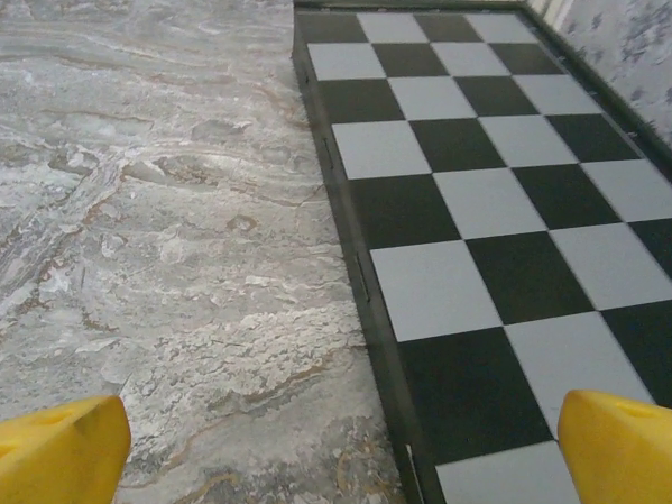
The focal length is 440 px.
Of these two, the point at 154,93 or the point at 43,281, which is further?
the point at 154,93

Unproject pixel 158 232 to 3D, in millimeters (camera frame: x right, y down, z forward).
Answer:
(-88, -10, 218)

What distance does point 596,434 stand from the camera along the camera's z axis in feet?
0.269

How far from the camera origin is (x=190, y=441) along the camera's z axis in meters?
0.162

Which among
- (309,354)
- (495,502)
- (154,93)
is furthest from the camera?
(154,93)

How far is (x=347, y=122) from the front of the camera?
0.722 feet

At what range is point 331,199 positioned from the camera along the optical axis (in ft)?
0.756

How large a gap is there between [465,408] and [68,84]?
1.003ft

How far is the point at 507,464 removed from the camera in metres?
0.127

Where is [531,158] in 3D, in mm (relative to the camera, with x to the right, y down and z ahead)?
(97, -46, 216)

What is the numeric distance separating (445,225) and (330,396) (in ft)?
0.278

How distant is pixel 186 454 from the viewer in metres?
0.159

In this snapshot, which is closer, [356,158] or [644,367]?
[644,367]

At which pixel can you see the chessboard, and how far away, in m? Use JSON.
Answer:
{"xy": [485, 204], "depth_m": 0.192}

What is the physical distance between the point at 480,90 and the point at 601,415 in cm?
21.3

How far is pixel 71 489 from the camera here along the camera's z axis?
0.077m

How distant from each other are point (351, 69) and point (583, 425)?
8.69 inches

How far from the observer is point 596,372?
5.81 inches
